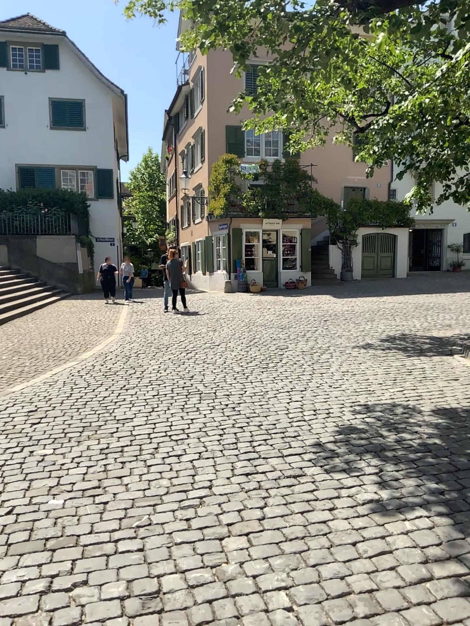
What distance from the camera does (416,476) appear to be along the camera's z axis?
11.8 ft

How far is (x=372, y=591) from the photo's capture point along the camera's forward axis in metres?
2.43

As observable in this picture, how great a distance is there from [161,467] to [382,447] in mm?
1705

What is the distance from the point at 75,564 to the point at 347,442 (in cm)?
229

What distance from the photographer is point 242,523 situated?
304cm

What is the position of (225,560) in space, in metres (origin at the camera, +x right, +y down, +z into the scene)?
(-0.06, 1.29, 2.69)

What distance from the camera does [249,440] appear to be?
169 inches

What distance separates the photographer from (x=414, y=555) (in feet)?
8.91

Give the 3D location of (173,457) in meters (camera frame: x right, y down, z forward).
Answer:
(-0.48, 1.14, 4.05)

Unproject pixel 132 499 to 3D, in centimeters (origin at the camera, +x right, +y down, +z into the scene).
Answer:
(-68, 123, 340)

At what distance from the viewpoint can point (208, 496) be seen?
11.1ft

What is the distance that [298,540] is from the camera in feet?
9.38

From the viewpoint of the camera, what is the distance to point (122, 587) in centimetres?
250

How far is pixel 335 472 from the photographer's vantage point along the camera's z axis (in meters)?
3.71
